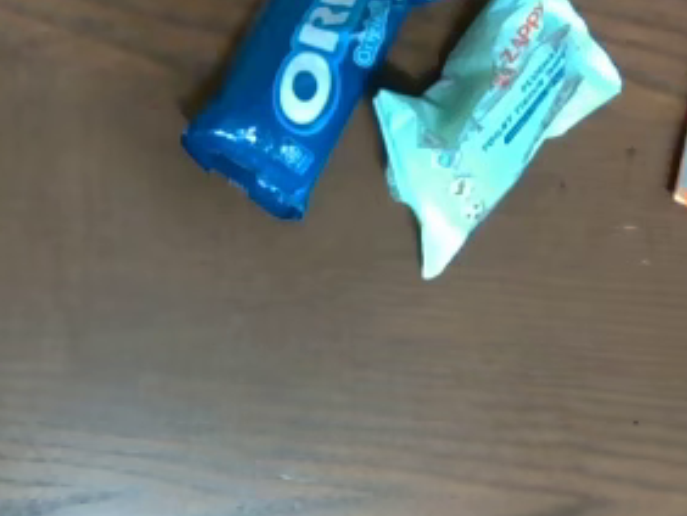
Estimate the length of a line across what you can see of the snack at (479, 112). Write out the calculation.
Physical size ≈ 10.4 cm
Endpoints: (395, 198), (577, 15)
Size in pixels = sqrt((577 - 395)^2 + (198 - 15)^2) = 258 px
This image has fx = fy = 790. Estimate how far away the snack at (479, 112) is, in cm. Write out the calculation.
Depth = focal length * physical size / size in pixels = 790 * 10.4 / 258 = 31.8 cm
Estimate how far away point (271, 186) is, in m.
0.32
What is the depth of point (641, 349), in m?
0.37
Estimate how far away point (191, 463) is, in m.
0.34
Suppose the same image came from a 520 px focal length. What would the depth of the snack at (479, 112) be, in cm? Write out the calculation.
Depth = focal length * physical size / size in pixels = 520 * 10.4 / 258 = 21.0 cm
